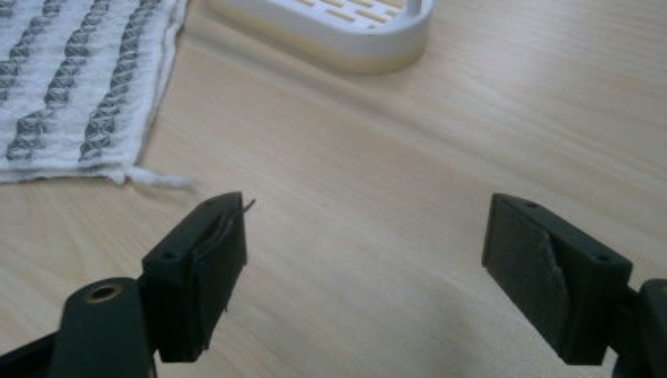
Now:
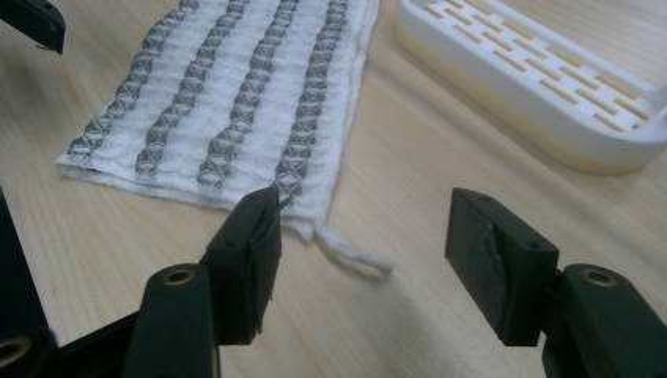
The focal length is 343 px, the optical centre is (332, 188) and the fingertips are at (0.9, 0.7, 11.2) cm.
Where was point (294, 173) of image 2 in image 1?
[104, 131]
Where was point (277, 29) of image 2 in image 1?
[92, 18]
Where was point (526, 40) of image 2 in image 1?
out of view
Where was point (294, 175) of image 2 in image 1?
[104, 132]
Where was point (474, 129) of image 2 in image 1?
[277, 63]
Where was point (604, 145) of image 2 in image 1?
[365, 44]
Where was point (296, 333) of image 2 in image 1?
[106, 254]
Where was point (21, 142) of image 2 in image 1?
out of view
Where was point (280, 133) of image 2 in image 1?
[94, 103]
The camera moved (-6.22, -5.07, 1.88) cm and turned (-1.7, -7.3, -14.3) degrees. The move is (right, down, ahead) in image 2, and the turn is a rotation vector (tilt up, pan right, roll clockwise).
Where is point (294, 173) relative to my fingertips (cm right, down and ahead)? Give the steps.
Same point in image 1: (104, 131)
Lens distortion: small
With the camera's turn undone = (104, 131) rotated by (1.7, 7.3, 14.3) degrees = (181, 79)
Parallax in x = 181 - 294 = -113 px
Pixels from centre = 181 - 332 = -151 px
Depth = (focal length × move right - pixels from centre × move ahead) / parallax = (343 × (-6.22) - (-151) × 1.88) / (-113) = (-2133.46 - (-283.88)) / (-113) = -1849.58 / (-113) = 16.4 cm
Right of the camera = (x - centre x) × depth / focal length = (294 - 332) × 16.4 / 343 = -1.8 cm
Down from the camera = (y - centre y) × depth / focal length = (173 - 188) × 16.4 / 343 = -0.7 cm
Offset = (right, down, depth) - fingertips = (-1.8, -0.7, 16.4) - (0.9, 0.7, 11.2) = (-2.7, -1.4, 5.2) cm
Between the fingers? no
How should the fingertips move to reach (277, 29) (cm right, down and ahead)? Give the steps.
Same point in image 1: (92, 18)
Lens distortion: small
With the camera's turn undone = (92, 18) rotated by (1.7, 7.3, 14.3) degrees = (195, -29)
Parallax in x = 195 - 277 = -82 px
Pixels from centre = 195 - 332 = -137 px
Depth = (focal length × move right - pixels from centre × move ahead) / parallax = (343 × (-6.22) - (-137) × 1.88) / (-82) = (-2133.46 - (-257.56)) / (-82) = -1875.9 / (-82) = 22.9 cm
Right of the camera = (x - centre x) × depth / focal length = (277 - 332) × 22.9 / 343 = -3.7 cm
Down from the camera = (y - centre y) × depth / focal length = (29 - 188) × 22.9 / 343 = -10.6 cm
Offset = (right, down, depth) - fingertips = (-3.7, -10.6, 22.9) - (0.9, 0.7, 11.2) = (-4.6, -11.3, 11.7) cm
Between the fingers? no
